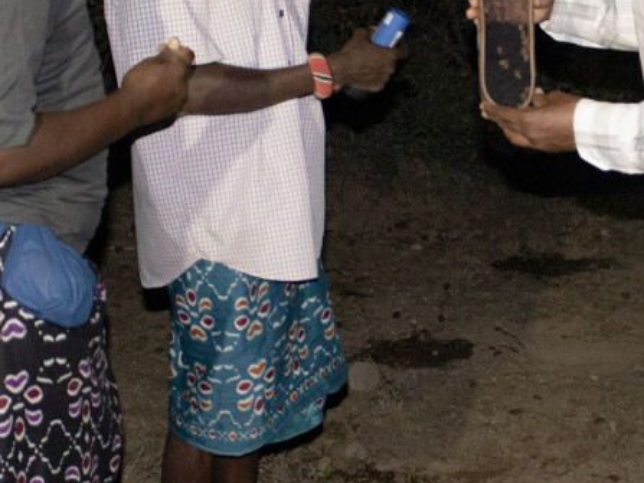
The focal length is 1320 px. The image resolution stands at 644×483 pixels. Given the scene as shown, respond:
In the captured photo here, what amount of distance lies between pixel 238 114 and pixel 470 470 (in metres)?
1.68

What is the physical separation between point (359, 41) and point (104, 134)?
31.5 inches

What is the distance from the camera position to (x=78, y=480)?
2.31 m

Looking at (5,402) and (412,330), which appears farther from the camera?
(412,330)

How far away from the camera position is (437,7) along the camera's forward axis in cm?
679

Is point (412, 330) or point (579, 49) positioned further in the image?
point (579, 49)

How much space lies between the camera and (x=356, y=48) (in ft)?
8.91

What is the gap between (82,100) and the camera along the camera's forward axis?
218 cm

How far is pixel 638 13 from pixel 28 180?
106cm

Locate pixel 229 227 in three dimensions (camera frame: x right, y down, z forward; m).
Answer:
(-0.18, -0.03, 2.67)

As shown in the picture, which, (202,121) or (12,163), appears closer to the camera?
(12,163)

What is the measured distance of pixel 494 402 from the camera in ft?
14.1

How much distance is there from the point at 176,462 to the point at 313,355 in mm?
375

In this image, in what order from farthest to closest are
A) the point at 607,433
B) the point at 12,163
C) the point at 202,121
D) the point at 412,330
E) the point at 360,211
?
the point at 360,211
the point at 412,330
the point at 607,433
the point at 202,121
the point at 12,163

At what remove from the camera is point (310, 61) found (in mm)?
2679

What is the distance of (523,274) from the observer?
550 cm

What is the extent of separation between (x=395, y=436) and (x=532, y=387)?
0.57m

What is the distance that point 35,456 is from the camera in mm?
2206

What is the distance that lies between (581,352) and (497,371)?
0.35 meters

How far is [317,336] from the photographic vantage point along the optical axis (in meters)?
2.96

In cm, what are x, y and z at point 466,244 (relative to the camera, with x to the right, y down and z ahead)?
(65, 1, 592)

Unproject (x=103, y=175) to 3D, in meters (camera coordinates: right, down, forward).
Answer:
(-0.37, -0.11, 2.26)

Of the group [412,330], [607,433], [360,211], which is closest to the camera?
[607,433]
